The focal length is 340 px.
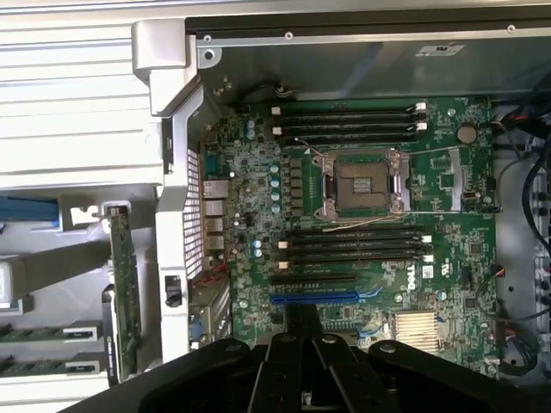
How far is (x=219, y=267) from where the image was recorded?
13.48 inches

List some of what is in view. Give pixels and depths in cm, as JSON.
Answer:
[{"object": "motherboard", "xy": [258, 285], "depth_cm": 36.0}]

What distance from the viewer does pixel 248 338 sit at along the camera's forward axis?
361 millimetres

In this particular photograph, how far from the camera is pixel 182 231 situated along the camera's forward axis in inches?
8.18

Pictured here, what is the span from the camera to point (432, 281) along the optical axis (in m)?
0.36

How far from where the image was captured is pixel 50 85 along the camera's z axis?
1.254 ft

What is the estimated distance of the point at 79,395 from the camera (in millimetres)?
384

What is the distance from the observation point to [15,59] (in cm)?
38.2

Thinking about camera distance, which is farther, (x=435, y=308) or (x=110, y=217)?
(x=435, y=308)

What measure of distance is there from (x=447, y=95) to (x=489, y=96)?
42mm

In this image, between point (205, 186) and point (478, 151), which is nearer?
point (205, 186)

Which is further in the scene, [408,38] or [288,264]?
[288,264]

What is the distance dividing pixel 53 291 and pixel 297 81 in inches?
13.47

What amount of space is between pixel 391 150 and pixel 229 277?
21.5cm

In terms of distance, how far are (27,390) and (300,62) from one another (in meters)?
0.46

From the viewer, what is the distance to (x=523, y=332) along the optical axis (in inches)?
14.02

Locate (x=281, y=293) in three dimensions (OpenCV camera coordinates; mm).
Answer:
(7, 88, 360)

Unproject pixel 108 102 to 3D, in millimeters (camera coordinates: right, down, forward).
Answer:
(-189, -122, 381)
